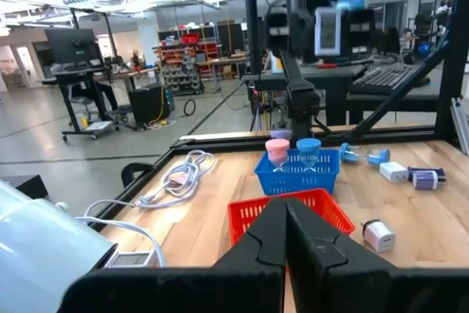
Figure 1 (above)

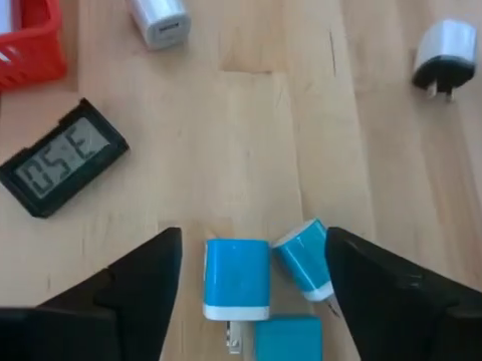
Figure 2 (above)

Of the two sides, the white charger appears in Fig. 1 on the right.
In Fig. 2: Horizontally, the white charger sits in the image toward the left.
